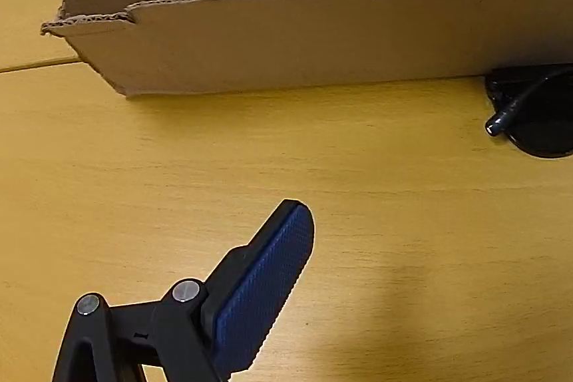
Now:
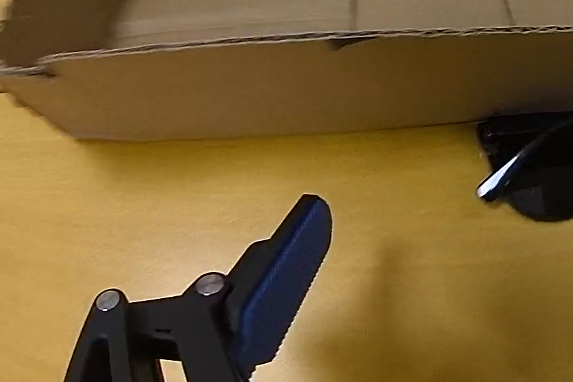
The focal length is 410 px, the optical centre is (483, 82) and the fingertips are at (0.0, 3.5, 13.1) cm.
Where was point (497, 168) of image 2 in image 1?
[501, 109]
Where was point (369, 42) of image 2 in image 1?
out of view
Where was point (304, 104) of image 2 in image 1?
[338, 56]
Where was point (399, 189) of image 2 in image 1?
[419, 129]
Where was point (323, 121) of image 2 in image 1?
[355, 71]
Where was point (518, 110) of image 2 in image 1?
[519, 62]
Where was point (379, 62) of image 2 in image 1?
[401, 18]
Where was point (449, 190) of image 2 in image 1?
[461, 129]
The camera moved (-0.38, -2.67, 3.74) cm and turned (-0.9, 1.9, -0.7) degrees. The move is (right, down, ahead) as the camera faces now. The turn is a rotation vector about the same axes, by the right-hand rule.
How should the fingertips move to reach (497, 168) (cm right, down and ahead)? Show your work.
Same point in image 1: (501, 109)
Lens distortion: small
Corrected for the turn = (501, 109) rotated by (0.9, -1.9, 0.7) degrees = (487, 103)
Shift in y = 103 − 168 = -65 px
Pixels from centre = 103 − 82 = 21 px
Depth = (focal length × move down − pixels from centre × move ahead) ÷ shift = (410 × (-2.67) − 21 × 3.74) ÷ (-65) = (-1094.7 − 78.54) ÷ (-65) = -1173.24 ÷ (-65) = 18.0 cm
Right of the camera = (x − centre x) × depth ÷ focal length = (497 − 483) × 18.0 ÷ 410 = 0.6 cm
Down from the camera = (y − centre y) × depth ÷ focal length = (168 − 82) × 18.0 ÷ 410 = 3.8 cm
From the fingertips = (right, down, depth) − fingertips = (0.6, 3.8, 18.0) − (0.0, 3.5, 13.1) = (0.6, 0.3, 4.9) cm
Is that point where the fingertips would close? no
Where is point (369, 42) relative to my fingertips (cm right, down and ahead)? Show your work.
Same point in image 1: out of view, so can't triangulate
Depth ≈ 11.5 cm
Right of the camera = (x − centre x) × depth ÷ focal length = (369 − 483) × 11.5 ÷ 410 = -3.2 cm
Down from the camera = (y − centre y) × depth ÷ focal length = (42 − 82) × 11.5 ÷ 410 = -1.1 cm
From the fingertips = (right, down, depth) − fingertips = (-3.2, -1.1, 11.5) − (0.0, 3.5, 13.1) = (-3.2, -4.6, -1.6) cm
Is that point where the fingertips would close? no
